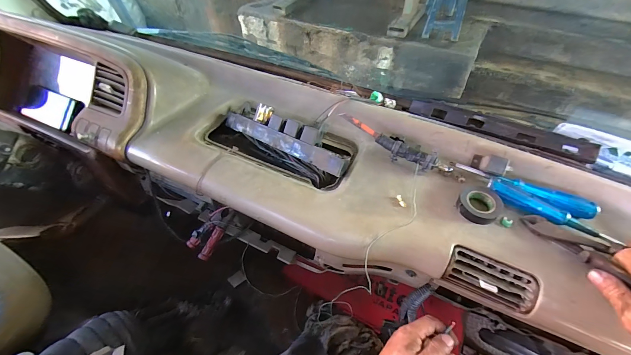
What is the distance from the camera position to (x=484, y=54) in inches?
72.02

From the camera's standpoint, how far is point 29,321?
0.49 metres

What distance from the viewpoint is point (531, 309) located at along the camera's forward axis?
1.123 ft

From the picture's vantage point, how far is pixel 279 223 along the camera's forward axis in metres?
0.41

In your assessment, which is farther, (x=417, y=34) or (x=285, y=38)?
(x=285, y=38)

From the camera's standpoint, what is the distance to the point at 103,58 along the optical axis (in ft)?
1.66

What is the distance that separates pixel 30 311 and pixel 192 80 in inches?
19.90

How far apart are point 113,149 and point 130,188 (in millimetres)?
236

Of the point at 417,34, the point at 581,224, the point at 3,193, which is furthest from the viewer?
the point at 417,34

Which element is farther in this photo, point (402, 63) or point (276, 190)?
point (402, 63)

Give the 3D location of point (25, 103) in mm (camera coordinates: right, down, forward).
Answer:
(-704, -180, 673)

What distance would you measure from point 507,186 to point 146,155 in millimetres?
591

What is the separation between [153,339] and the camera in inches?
21.67

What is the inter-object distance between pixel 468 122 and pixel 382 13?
226.4cm

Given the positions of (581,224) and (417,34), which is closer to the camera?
(581,224)

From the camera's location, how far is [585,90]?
5.037 ft

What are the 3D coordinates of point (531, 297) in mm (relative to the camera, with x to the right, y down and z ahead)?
(268, 148, 344)

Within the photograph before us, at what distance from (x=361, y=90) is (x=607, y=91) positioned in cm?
171.7

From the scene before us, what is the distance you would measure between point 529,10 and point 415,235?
229.2cm

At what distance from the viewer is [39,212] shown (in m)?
0.88

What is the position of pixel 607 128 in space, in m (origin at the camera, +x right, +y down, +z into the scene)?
(1.613, -0.270, 1.533)

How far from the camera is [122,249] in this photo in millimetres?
818

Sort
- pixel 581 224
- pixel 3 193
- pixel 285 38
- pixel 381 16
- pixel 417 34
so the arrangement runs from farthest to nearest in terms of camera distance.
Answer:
1. pixel 381 16
2. pixel 285 38
3. pixel 417 34
4. pixel 3 193
5. pixel 581 224
